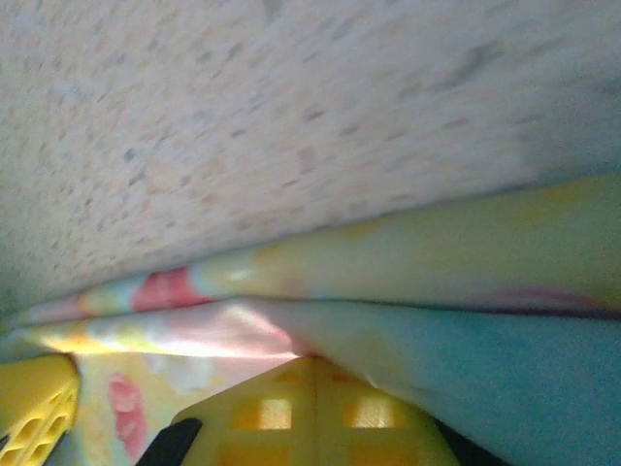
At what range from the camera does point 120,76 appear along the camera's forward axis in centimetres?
12.1

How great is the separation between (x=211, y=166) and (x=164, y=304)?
50mm

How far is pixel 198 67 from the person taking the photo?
10.0 cm

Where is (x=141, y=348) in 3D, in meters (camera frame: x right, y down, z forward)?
(-0.059, 0.039, 0.132)

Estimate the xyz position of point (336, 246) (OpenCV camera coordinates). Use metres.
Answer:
(0.005, 0.002, 0.085)

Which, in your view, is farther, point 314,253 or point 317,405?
point 314,253

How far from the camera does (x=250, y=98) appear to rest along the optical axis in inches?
3.64

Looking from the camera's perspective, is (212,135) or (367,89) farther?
(212,135)

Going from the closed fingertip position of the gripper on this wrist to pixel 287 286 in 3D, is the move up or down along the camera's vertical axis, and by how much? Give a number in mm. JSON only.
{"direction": "up", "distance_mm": 22}

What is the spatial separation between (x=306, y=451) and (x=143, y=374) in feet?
0.370

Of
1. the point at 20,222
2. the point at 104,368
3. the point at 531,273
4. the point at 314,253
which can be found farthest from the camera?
the point at 20,222

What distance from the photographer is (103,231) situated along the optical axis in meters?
0.147

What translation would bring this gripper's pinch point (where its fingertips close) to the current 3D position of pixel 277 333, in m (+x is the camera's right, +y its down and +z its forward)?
(-0.010, -0.010, 0.002)

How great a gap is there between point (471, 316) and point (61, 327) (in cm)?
17.5

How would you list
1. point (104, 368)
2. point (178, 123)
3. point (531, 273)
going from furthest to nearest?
point (104, 368), point (178, 123), point (531, 273)

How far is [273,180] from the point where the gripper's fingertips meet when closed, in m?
0.050

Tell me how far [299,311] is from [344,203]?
28 millimetres

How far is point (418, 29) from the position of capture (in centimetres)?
6.7

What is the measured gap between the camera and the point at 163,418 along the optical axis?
14.1cm

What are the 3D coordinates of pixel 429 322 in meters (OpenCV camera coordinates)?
(0.023, 0.017, 0.073)

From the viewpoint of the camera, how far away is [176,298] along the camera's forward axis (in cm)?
11.9

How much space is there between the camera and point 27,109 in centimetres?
16.4

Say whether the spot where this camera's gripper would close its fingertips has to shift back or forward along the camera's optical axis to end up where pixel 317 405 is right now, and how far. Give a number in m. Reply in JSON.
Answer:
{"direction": "back", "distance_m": 0.026}

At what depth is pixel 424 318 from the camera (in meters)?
0.074

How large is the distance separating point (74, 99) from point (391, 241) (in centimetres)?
13.3

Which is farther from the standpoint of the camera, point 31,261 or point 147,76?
point 31,261
